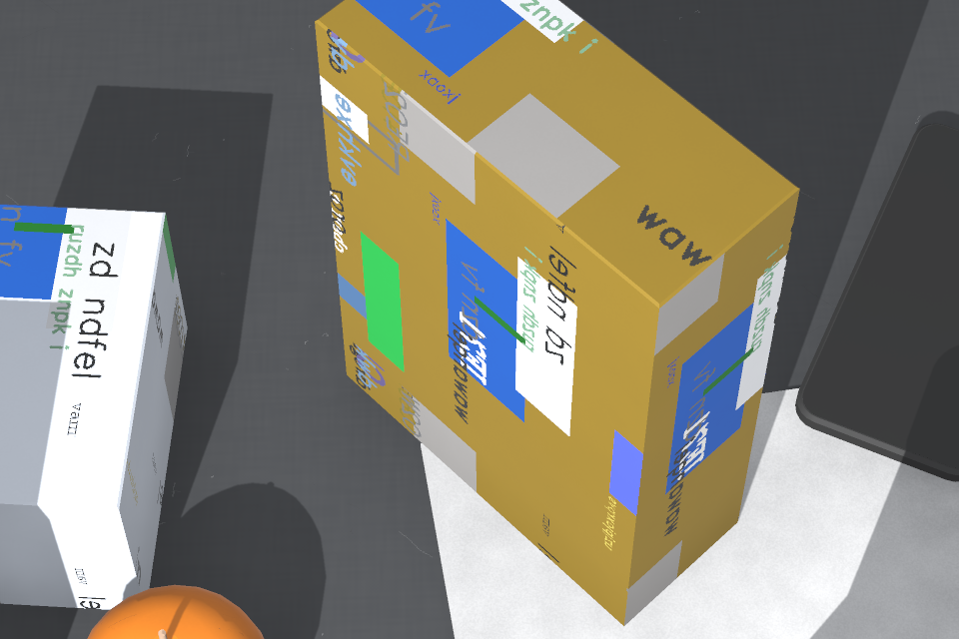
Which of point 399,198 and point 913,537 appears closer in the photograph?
point 399,198

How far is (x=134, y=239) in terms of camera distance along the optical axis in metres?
0.886

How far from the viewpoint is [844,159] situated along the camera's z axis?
1.001 metres

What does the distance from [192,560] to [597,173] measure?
25.6 cm

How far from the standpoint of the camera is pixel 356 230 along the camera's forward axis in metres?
0.847

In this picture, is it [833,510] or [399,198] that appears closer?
[399,198]

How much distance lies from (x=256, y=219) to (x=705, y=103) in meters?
0.188

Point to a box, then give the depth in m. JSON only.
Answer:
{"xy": [552, 276], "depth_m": 0.751}

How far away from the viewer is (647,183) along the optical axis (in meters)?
0.733

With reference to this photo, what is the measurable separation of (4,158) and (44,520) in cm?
21.4

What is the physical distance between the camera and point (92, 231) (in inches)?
34.94

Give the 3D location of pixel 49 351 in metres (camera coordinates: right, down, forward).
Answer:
(-0.148, 0.011, 0.861)

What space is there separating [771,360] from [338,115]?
23.3 cm

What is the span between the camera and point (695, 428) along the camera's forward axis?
2.642 ft

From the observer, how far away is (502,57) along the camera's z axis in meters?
0.758

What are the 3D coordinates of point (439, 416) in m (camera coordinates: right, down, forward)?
(-0.015, 0.035, 0.898)

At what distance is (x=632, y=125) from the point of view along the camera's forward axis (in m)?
0.744

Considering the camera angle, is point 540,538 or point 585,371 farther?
point 540,538
